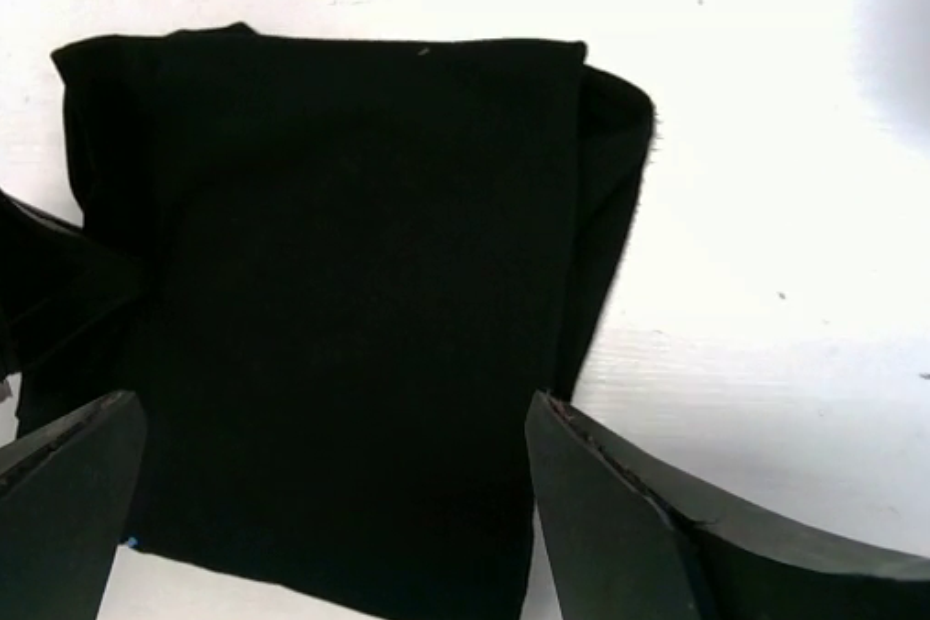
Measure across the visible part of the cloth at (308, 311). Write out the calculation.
Actual size: about 23.8 cm
Edge pixels: (256, 578), (362, 43)
Size in the image = sqrt((362 - 256)^2 + (578 - 43)^2) = 545 px
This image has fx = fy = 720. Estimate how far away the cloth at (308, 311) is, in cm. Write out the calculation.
Distance from the camera = focal length * actual size / size in the image = 720 * 23.8 / 545 = 31.4 cm
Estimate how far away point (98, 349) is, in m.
0.35
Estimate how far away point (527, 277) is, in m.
0.28
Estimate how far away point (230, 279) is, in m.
0.33
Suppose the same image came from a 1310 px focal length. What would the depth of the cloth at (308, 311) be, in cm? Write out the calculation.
Distance from the camera = focal length * actual size / size in the image = 1310 * 23.8 / 545 = 57.2 cm
